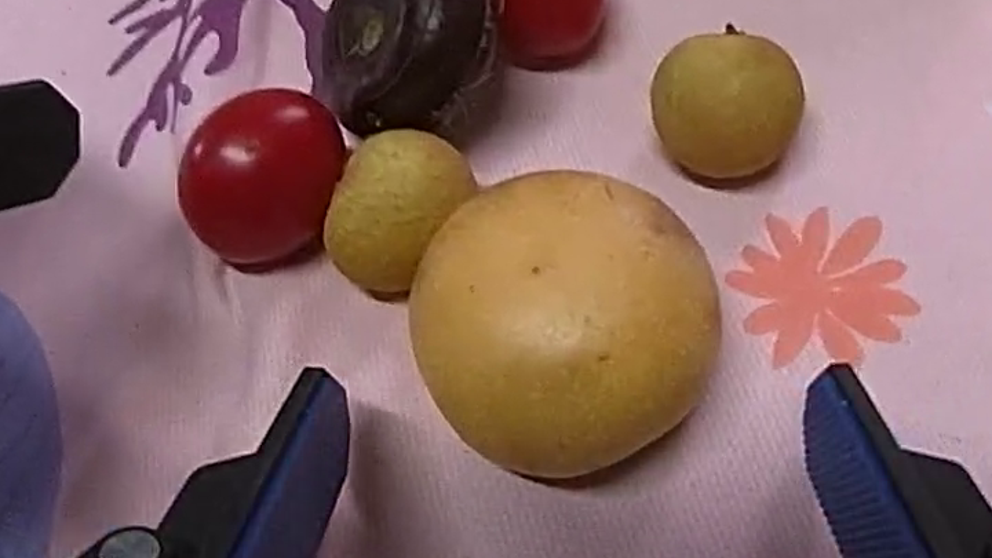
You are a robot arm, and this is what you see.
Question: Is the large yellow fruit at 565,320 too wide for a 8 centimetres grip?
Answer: Nope.

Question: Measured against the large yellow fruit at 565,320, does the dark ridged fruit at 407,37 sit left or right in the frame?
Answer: Left.

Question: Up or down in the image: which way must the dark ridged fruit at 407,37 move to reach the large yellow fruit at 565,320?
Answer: Down.

